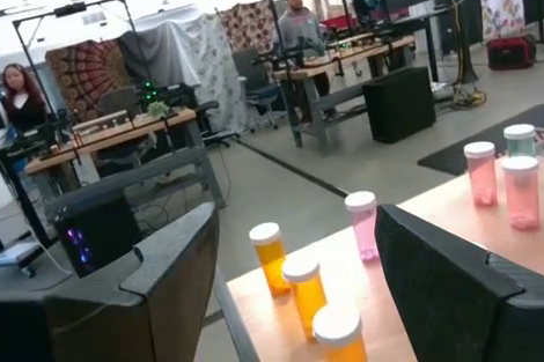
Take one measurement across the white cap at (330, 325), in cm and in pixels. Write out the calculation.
Real size ~ 2.5 cm
Edge pixels: (313, 325), (360, 325)
Size in pixels = 360 - 313 = 47 px
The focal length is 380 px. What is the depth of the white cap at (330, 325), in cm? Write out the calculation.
Distance = focal length * real size / size in pixels = 380 * 2.5 / 47 = 20.2 cm
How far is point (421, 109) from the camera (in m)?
3.449
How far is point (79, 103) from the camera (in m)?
4.056
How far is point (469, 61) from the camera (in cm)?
420.2
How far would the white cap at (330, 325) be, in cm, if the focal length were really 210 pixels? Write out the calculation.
Distance = focal length * real size / size in pixels = 210 * 2.5 / 47 = 11.2 cm
